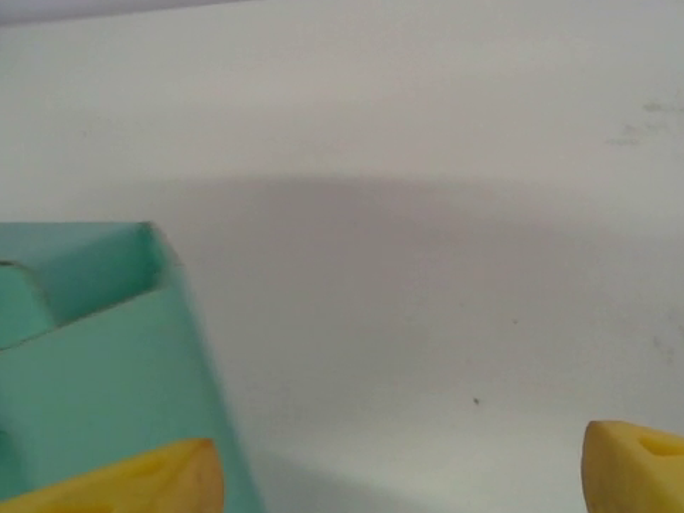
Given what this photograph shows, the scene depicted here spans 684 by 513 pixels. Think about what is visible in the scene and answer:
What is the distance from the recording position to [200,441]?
91 mm

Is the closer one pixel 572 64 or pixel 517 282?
pixel 517 282

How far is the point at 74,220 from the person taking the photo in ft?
1.409

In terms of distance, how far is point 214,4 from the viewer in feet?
1.738

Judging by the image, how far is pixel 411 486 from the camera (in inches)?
9.64

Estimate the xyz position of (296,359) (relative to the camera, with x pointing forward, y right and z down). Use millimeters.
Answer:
(300, -24, 55)

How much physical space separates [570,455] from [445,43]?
0.288 meters

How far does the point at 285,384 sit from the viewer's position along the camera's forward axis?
0.294 metres

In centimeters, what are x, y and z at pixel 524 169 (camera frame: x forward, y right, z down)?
(31.0, 10.5, -5.0)

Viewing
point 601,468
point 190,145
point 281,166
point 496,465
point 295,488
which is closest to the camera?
point 601,468

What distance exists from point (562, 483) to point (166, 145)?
14.28 inches

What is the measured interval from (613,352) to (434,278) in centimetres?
9.6

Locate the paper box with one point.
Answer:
(85, 359)

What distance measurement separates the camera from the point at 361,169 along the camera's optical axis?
35.5 cm

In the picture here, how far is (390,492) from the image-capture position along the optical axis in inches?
9.73

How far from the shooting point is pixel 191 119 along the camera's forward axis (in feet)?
1.461

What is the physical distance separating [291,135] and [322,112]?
2.8 centimetres

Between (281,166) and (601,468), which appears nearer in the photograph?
(601,468)
